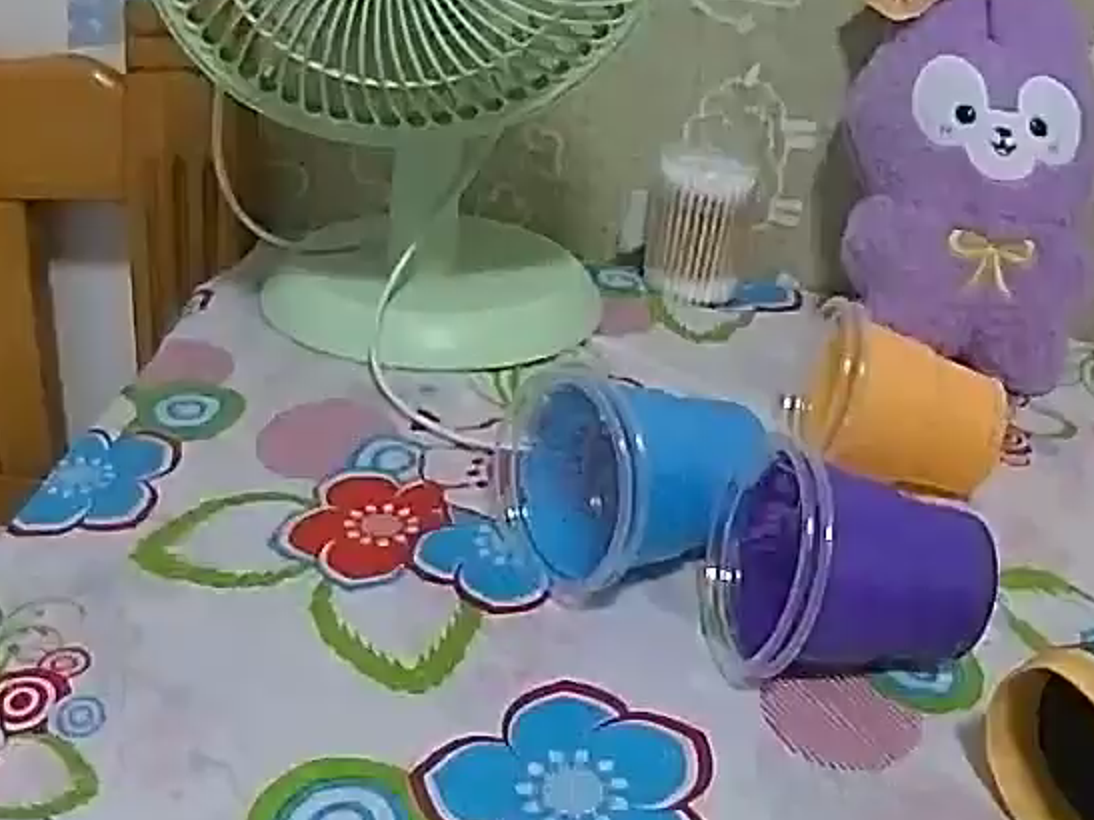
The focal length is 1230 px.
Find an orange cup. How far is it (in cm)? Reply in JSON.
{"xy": [889, 411], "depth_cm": 47.6}
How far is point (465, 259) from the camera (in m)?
0.62
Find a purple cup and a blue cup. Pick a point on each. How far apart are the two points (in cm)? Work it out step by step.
Purple cup: pixel (835, 573), depth: about 36.0 cm
Blue cup: pixel (611, 483), depth: about 42.2 cm
Difference across the image: about 7.3 cm
Depth difference = 42.2 - 36.0 = 6.2 cm
Distance = sqrt(difference across the image^2 + depth difference^2) = sqrt(7.3^2 + 6.2^2) = 9.6 cm
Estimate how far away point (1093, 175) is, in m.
0.59
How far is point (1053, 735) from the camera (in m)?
0.37
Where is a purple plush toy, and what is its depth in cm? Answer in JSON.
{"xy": [979, 113], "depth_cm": 57.0}
